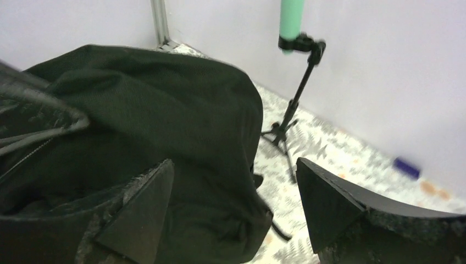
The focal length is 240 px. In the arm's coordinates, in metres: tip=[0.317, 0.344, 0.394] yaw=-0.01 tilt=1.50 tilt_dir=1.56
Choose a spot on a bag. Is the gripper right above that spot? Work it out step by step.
Bag: at (154, 110)
Where the gripper would land: (221, 233)
Offset right in the image ≈ -0.054 m
Offset up in the image ≈ 0.031 m
Image right, in the arm's axes = (cos(yaw), sin(yaw)) = (cos(-0.01), sin(-0.01)) = (1.000, -0.010)
Image up, in the arm's axes = (-sin(yaw), cos(yaw)) = (0.010, 1.000)
Move = offset right × image right + offset up × image up = -0.054 × (1.000, -0.010) + 0.031 × (0.010, 1.000) = (-0.054, 0.032) m
Goal = tip + move = (0.317, 0.344) + (-0.054, 0.032) = (0.263, 0.376) m
Distance to move = √((-0.054)² + 0.032²) = 0.063 m
Lined up (within 0.02 m)? 0.063 ≥ 0.02, so no
